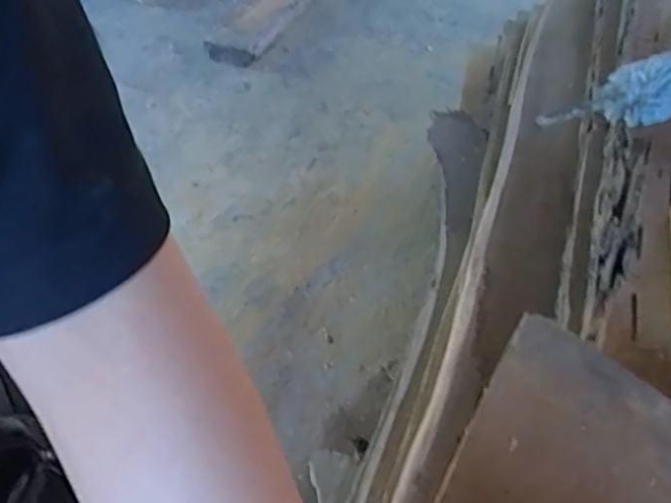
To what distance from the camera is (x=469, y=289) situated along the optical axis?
2.013 ft

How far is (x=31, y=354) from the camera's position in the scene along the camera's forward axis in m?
0.167

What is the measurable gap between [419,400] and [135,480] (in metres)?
0.605

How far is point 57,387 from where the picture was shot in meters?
0.167

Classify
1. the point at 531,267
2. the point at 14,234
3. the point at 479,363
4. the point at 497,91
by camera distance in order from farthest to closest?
the point at 497,91
the point at 531,267
the point at 479,363
the point at 14,234

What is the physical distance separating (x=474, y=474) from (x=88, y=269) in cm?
25.1

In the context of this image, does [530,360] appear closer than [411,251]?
Yes

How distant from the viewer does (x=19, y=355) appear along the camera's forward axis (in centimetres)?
16.9

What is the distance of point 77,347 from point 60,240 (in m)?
0.030

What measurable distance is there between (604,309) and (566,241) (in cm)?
18.0

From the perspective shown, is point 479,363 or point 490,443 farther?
point 479,363

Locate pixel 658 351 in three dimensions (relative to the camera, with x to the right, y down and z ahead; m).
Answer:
(0.231, 0.071, 0.403)

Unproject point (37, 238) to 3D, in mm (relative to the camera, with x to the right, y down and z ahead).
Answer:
(-73, -3, 150)

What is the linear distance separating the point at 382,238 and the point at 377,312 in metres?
0.240

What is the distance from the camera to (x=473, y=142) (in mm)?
1159

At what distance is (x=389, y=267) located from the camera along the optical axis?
1.494m

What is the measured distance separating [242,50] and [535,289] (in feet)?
6.063

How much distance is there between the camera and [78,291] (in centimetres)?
15.8

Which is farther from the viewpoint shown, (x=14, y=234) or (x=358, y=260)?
(x=358, y=260)

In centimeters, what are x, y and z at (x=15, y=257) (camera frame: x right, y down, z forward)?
(-7.8, 0.2, 15.1)

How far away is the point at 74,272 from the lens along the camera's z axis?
15.5cm

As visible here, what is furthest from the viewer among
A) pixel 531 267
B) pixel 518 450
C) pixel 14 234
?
pixel 531 267

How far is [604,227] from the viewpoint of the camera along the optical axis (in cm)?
54.0
